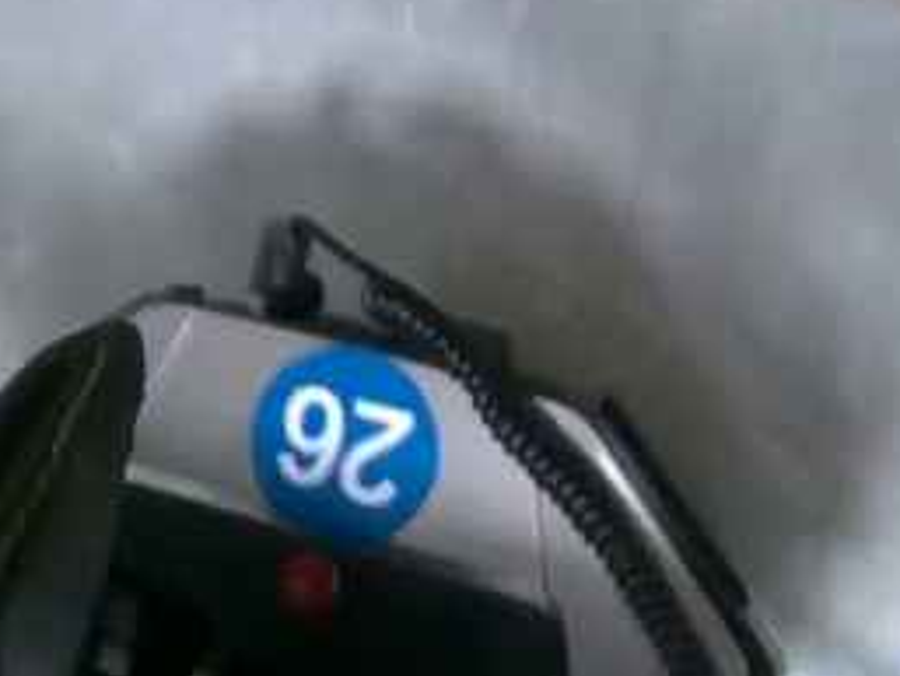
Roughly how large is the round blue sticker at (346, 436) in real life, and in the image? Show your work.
True size: about 9.5 cm
Edges: (346, 348), (346, 541)
Size in pixels = 541 - 348 = 193 px
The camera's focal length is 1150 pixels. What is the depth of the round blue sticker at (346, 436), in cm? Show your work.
Distance = focal length * true size / size in pixels = 1150 * 9.5 / 193 = 56.6 cm
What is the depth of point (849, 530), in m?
0.746
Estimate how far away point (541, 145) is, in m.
0.773
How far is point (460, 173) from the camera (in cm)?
78.8
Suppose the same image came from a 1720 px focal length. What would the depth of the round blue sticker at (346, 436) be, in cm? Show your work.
Distance = focal length * true size / size in pixels = 1720 * 9.5 / 193 = 84.7 cm
